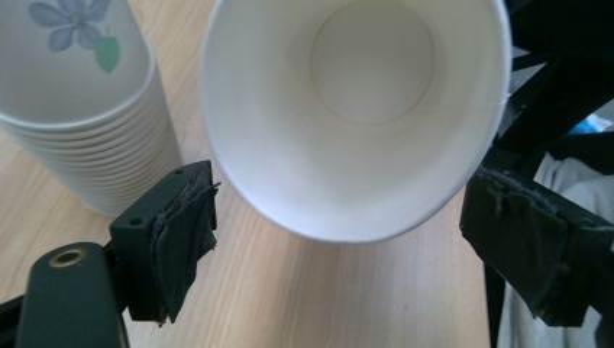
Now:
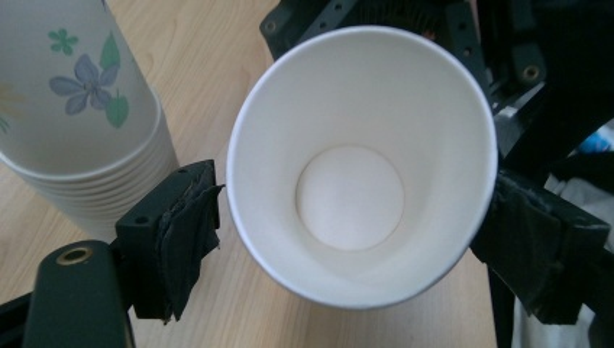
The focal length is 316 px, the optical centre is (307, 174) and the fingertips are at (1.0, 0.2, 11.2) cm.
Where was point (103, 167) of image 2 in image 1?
[91, 117]
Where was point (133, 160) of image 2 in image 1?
[125, 111]
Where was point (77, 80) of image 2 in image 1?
[62, 10]
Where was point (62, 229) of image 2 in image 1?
[48, 189]
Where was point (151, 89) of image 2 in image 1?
[145, 39]
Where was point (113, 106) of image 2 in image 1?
[103, 47]
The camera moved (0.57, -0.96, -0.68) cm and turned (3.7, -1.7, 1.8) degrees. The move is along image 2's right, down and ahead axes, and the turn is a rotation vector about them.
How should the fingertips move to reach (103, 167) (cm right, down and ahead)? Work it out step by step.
Same point in image 1: (91, 117)
Lens distortion: small
Corrected for the turn = (91, 117) rotated by (-3.7, 1.7, -1.8) degrees = (105, 145)
Parallax in y = 145 - 167 = -22 px
Pixels from centre = 145 - 174 = -29 px
Depth = (focal length * move down - pixels from centre * move ahead) / parallax = (316 * (-0.96) - (-29) * (-0.68)) / (-22) = (-303.36 - 19.72) / (-22) = -323.08 / (-22) = 14.7 cm
Right of the camera = (x - centre x) * depth / focal length = (103 - 307) * 14.7 / 316 = -9.5 cm
Down from the camera = (y - centre y) * depth / focal length = (167 - 174) * 14.7 / 316 = -0.3 cm
From the fingertips = (right, down, depth) - fingertips = (-9.5, -0.3, 14.7) - (1.0, 0.2, 11.2) = (-10.5, -0.5, 3.5) cm
Would the fingertips close on that exact spot? no
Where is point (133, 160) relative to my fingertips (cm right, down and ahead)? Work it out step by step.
Same point in image 1: (125, 111)
Lens distortion: small
Corrected for the turn = (125, 111) rotated by (-3.7, 1.7, -1.8) degrees = (138, 138)
Parallax in y = 138 - 160 = -22 px
Pixels from centre = 138 - 174 = -36 px
Depth = (focal length * move down - pixels from centre * move ahead) / parallax = (316 * (-0.96) - (-36) * (-0.68)) / (-22) = (-303.36 - 24.48) / (-22) = -327.84 / (-22) = 14.9 cm
Right of the camera = (x - centre x) * depth / focal length = (133 - 307) * 14.9 / 316 = -8.2 cm
Down from the camera = (y - centre y) * depth / focal length = (160 - 174) * 14.9 / 316 = -0.7 cm
From the fingertips = (right, down, depth) - fingertips = (-8.2, -0.7, 14.9) - (1.0, 0.2, 11.2) = (-9.2, -0.9, 3.7) cm
Would the fingertips close on that exact spot? no
